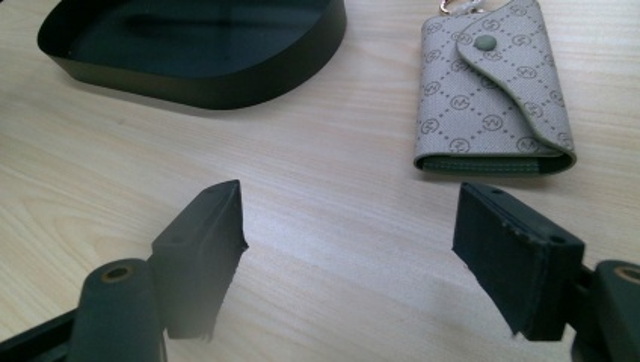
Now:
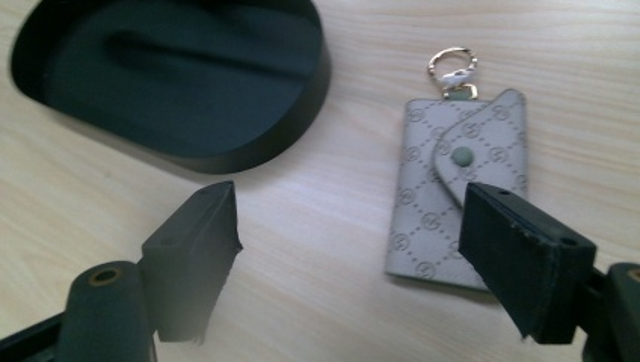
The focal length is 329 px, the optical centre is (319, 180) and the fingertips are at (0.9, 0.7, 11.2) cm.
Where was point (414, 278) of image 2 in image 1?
[448, 155]
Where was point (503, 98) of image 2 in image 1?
[519, 0]
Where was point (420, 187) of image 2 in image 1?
[445, 78]
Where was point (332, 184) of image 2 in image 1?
[352, 104]
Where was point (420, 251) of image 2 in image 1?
[452, 129]
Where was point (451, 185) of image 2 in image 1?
[477, 64]
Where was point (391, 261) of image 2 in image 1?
[421, 145]
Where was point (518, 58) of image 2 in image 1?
out of view
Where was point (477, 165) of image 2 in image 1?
[502, 49]
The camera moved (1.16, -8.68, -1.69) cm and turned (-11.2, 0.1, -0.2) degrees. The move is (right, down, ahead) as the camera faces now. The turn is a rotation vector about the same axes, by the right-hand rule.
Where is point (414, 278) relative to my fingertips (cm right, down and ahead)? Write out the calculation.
Match in image 1: (448, 155)
Lens distortion: small
With the camera's turn undone = (448, 155) rotated by (11.2, -0.1, 0.2) degrees = (452, 89)
Disparity in y = 89 - 278 = -189 px
Pixels from centre = 89 - 180 = -91 px
Depth = (focal length × move down - pixels from centre × move ahead) / disparity = (329 × (-8.68) - (-91) × (-1.69)) / (-189) = (-2855.72 - 153.79) / (-189) = -3009.51 / (-189) = 15.9 cm
Right of the camera = (x - centre x) × depth / focal length = (414 - 319) × 15.9 / 329 = 4.6 cm
Down from the camera = (y - centre y) × depth / focal length = (278 - 180) × 15.9 / 329 = 4.7 cm
Offset = (right, down, depth) - fingertips = (4.6, 4.7, 15.9) - (0.9, 0.7, 11.2) = (3.7, 4.0, 4.7) cm
Would closing now pinch that exact spot? no
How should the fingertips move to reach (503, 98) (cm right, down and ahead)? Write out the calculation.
Match in image 1: (519, 0)
Lens distortion: small
With the camera's turn undone = (519, 0) rotated by (11.2, -0.1, 0.2) degrees = (548, -94)
Disparity in y = -94 - 98 = -192 px
Pixels from centre = -94 - 180 = -274 px
Depth = (focal length × move down - pixels from centre × move ahead) / disparity = (329 × (-8.68) - (-274) × (-1.69)) / (-192) = (-2855.72 - 463.06) / (-192) = -3318.78 / (-192) = 17.3 cm
Right of the camera = (x - centre x) × depth / focal length = (503 - 319) × 17.3 / 329 = 9.7 cm
Down from the camera = (y - centre y) × depth / focal length = (98 - 180) × 17.3 / 329 = -4.3 cm
Offset = (right, down, depth) - fingertips = (9.7, -4.3, 17.3) - (0.9, 0.7, 11.2) = (8.8, -5.0, 6.1) cm
Would closing now pinch that exact spot? no
